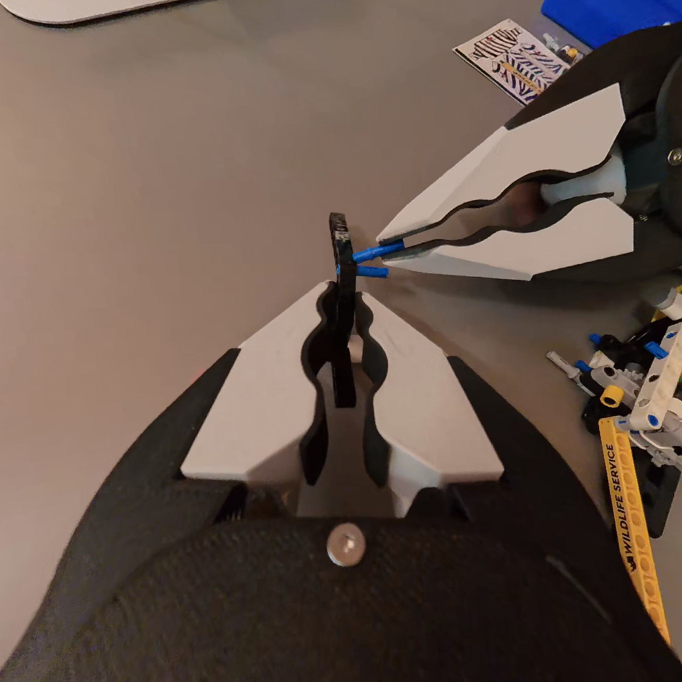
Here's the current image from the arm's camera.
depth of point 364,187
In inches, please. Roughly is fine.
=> 8
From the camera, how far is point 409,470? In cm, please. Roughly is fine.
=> 7
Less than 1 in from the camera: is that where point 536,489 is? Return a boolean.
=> false
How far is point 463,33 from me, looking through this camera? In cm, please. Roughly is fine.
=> 29
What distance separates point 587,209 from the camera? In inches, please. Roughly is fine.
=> 5
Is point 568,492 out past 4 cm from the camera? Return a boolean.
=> true
